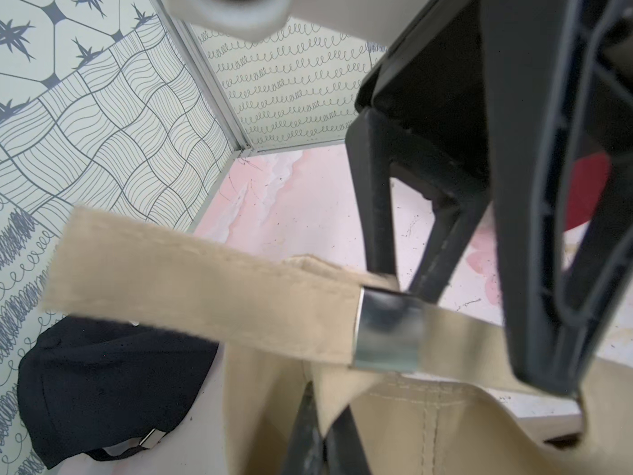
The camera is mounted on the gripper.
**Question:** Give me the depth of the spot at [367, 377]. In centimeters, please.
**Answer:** roughly 7.5 centimeters

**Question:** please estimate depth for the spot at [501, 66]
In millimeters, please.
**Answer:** roughly 61 millimeters

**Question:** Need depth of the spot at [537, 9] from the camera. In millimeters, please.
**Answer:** roughly 55 millimeters

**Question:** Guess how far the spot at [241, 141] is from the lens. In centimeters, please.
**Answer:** roughly 73.5 centimeters

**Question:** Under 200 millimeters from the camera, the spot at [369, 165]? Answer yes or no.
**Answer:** yes

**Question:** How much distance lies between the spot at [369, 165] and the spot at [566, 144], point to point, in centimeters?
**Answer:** roughly 6.1 centimeters

